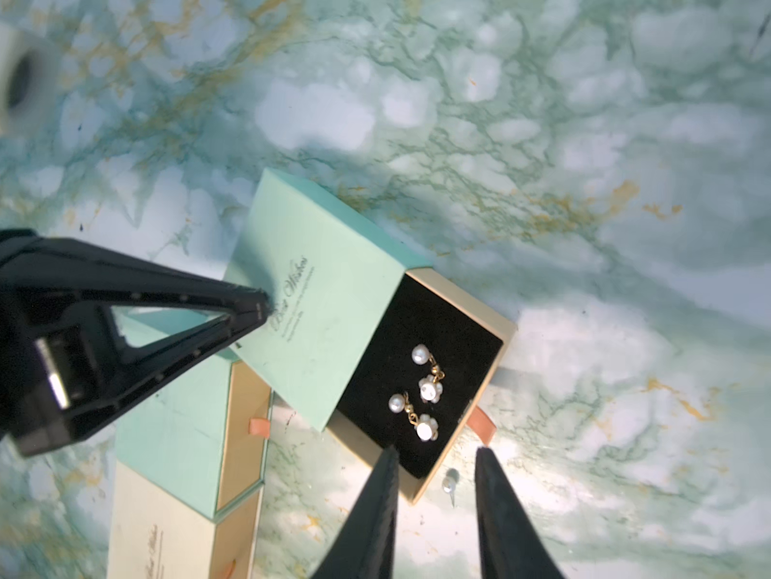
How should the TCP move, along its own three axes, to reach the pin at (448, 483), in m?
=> The gripper should go 0.010 meters to the right, 0.077 meters down and 0.047 meters forward.
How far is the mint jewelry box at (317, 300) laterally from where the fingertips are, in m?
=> Looks like 0.054 meters to the left.
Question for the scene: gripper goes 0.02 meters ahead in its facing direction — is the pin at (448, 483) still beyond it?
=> yes
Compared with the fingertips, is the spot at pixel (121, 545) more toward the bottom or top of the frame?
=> The spot at pixel (121, 545) is nearer the bottom of the frame than the fingertips.
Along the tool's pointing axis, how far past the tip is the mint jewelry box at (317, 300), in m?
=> 0.072 meters in the pointing direction.
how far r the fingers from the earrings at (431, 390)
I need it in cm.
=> Around 5.2 centimeters, I'd say.
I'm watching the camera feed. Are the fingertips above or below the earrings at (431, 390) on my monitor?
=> In the camera image, the fingertips are below the earrings at (431, 390).
